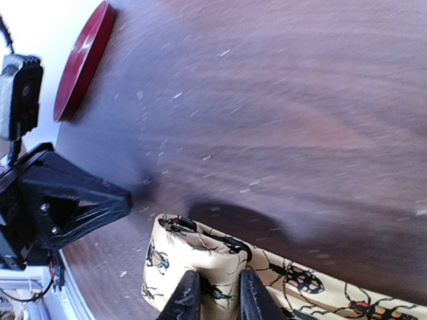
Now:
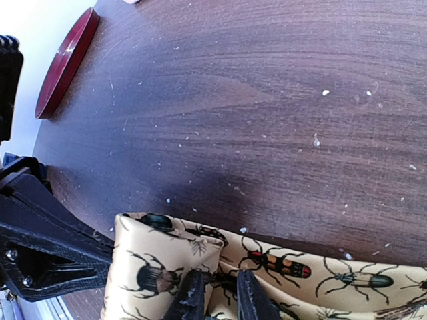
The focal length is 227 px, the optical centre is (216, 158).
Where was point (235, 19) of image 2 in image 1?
[303, 21]
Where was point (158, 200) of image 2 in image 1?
hidden
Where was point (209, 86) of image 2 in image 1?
[279, 114]
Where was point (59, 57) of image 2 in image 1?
[75, 54]
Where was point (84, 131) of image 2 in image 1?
[109, 146]
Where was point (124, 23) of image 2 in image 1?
[146, 17]
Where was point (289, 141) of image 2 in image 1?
[391, 207]
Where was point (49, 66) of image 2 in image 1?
[65, 64]
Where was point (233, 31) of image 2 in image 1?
[304, 38]
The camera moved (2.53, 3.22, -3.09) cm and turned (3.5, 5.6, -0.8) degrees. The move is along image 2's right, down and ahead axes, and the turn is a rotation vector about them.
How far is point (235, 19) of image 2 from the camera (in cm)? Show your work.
Same point in image 1: (303, 21)
Lens distortion: too large to triangulate
Estimated depth: about 14.4 cm
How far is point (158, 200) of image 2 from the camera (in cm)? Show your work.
Same point in image 1: hidden, so can't triangulate
Estimated depth: about 14.5 cm
